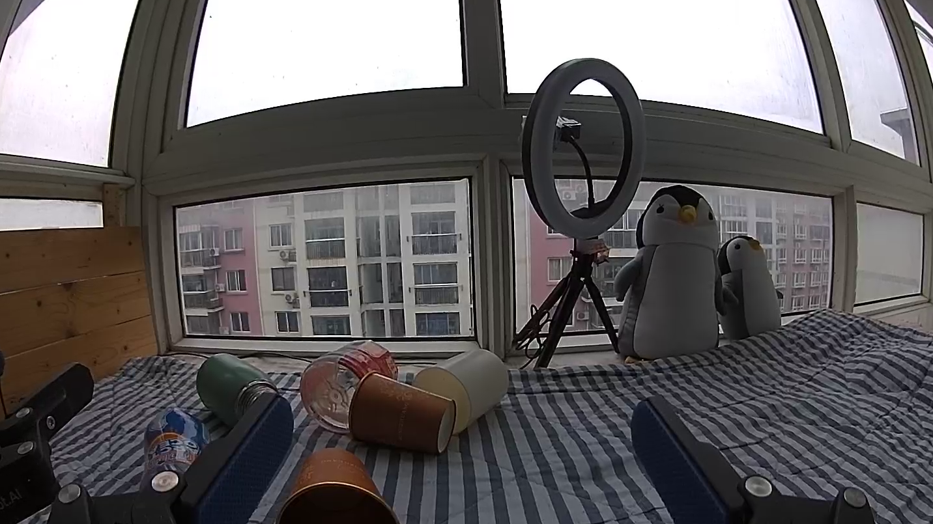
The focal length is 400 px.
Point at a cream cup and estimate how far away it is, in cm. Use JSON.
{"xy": [468, 393], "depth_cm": 37.7}
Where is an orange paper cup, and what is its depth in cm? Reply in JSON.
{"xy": [338, 520], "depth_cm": 22.3}
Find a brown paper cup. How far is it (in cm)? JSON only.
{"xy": [403, 419], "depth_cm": 34.2}
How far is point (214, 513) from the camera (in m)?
0.062
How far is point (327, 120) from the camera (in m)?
0.629
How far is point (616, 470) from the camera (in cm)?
29.4
